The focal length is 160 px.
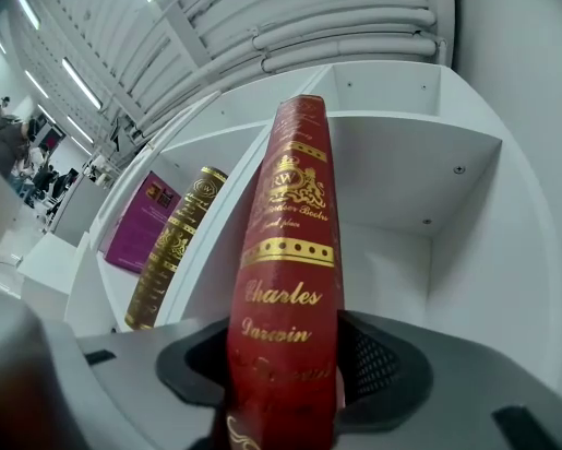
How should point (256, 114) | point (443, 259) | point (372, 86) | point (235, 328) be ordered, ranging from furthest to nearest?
point (256, 114) → point (372, 86) → point (443, 259) → point (235, 328)

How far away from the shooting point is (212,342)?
5.8cm

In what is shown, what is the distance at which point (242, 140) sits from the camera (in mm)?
258

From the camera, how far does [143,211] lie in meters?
0.35

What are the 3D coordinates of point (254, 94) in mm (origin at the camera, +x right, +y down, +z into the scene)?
(-92, -427, 463)

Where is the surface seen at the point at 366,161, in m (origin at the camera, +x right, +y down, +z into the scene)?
(0.112, -0.087, 0.196)

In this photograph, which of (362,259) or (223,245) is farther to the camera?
(362,259)

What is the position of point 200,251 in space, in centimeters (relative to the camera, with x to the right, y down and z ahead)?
(-7.1, 2.3, 13.6)

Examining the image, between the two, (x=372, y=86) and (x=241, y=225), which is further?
(x=372, y=86)

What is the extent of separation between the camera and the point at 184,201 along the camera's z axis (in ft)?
0.62

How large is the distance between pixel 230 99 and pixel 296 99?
55.1cm

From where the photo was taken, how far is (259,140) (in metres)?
0.19

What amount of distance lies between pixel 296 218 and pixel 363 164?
0.18m

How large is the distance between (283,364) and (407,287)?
0.31 m

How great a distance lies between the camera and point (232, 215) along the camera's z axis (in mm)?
146

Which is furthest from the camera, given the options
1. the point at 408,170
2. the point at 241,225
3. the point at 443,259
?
the point at 443,259

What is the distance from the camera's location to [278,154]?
0.326 ft

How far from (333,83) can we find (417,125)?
29.7 cm

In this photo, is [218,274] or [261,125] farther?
[261,125]

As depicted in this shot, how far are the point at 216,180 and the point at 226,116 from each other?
0.52 meters

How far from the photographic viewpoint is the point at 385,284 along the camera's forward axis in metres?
0.26

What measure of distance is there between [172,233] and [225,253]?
0.09 meters

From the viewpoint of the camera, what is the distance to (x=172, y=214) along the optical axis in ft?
0.61
